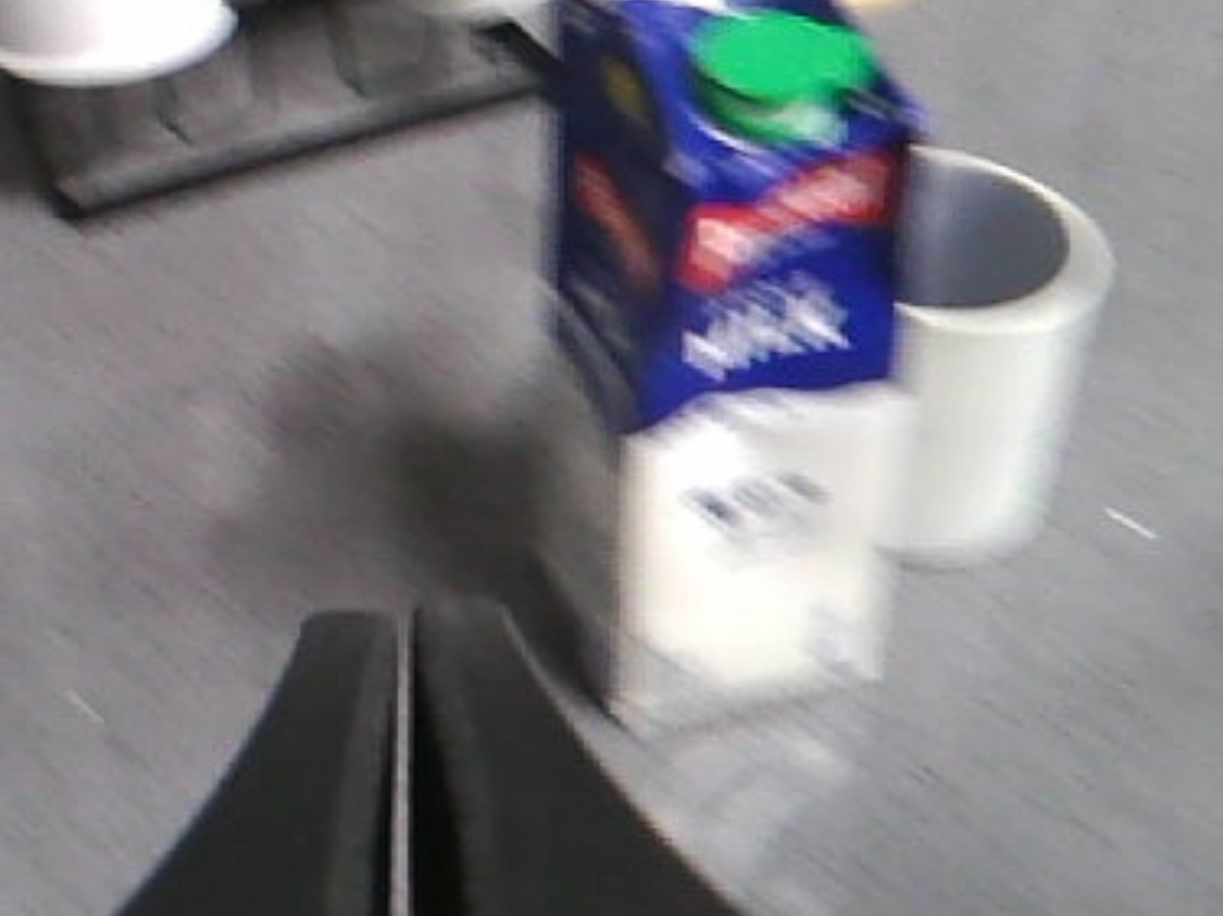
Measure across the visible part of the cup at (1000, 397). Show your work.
Physical span ≈ 11.6 cm
Opposite edges: (992, 558), (1012, 171)
Span in the image = √((1012 - 992)² + (558 - 171)²) = 388 px
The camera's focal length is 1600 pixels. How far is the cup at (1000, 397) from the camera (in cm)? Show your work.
Depth = focal length × physical span / span in the image = 1600 × 11.6 / 388 = 47.8 cm
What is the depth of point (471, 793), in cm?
8.6
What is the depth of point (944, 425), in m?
0.450
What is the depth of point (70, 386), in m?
0.569
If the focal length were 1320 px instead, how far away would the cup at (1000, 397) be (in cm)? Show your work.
Depth = focal length × physical span / span in the image = 1320 × 11.6 / 388 = 39.5 cm
